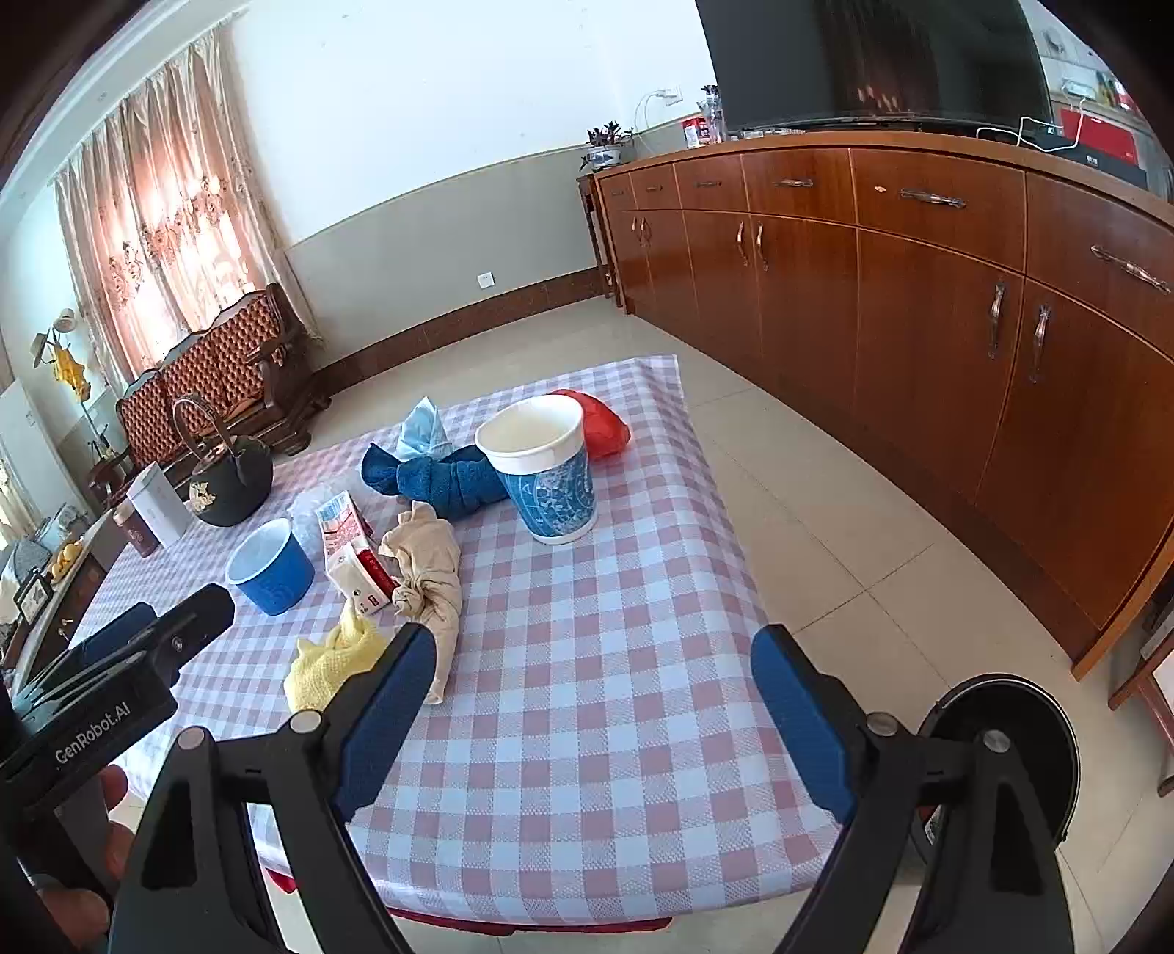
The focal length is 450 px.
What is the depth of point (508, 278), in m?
2.401
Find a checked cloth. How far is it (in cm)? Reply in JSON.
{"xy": [601, 766], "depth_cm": 18.8}
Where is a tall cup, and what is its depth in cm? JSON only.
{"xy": [536, 485], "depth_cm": 27.4}
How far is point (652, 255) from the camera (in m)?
1.615
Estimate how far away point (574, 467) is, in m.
0.275
